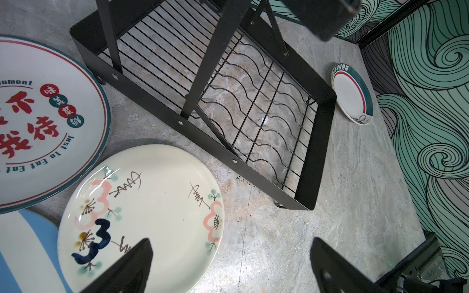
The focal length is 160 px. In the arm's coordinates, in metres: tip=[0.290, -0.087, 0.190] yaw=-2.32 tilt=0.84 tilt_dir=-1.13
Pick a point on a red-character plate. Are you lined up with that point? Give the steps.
Red-character plate: pixel (38, 121)
Going straight down, the gripper lands at: (184, 219)
Gap right in the picture ≈ -0.192 m
Gap up in the picture ≈ 0.117 m
Picture right, in the arm's axes = (cos(yaw), sin(yaw)) = (cos(-2.32), sin(-2.32)) = (-0.681, -0.732)
Picture up, in the arm's axes = (-sin(yaw), cos(yaw)) = (0.732, -0.681)
Move = gap right × picture right + gap up × picture up = -0.192 × (-0.681, -0.732) + 0.117 × (0.732, -0.681) = (0.216, 0.061) m
Target = tip + move = (0.290, -0.087) + (0.216, 0.061) = (0.506, -0.026) m
Length of the move = √(0.216² + 0.061²) = 0.224 m
Lined up (within 0.02 m)? 0.224 ≥ 0.02, so no
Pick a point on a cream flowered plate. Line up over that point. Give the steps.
Cream flowered plate: pixel (142, 215)
Going straight down, the gripper lands at: (184, 219)
Gap right in the picture ≈ -0.060 m
Gap up in the picture ≈ 0.007 m
Picture right, in the arm's axes = (cos(yaw), sin(yaw)) = (cos(-2.32), sin(-2.32)) = (-0.681, -0.732)
Picture up, in the arm's axes = (-sin(yaw), cos(yaw)) = (0.732, -0.681)
Move = gap right × picture right + gap up × picture up = -0.060 × (-0.681, -0.732) + 0.007 × (0.732, -0.681) = (0.046, 0.039) m
Target = tip + move = (0.290, -0.087) + (0.046, 0.039) = (0.336, -0.048) m
Length of the move = √(0.046² + 0.039²) = 0.060 m
Lined up before moving (within 0.02 m)? 0.060 ≥ 0.02, so no
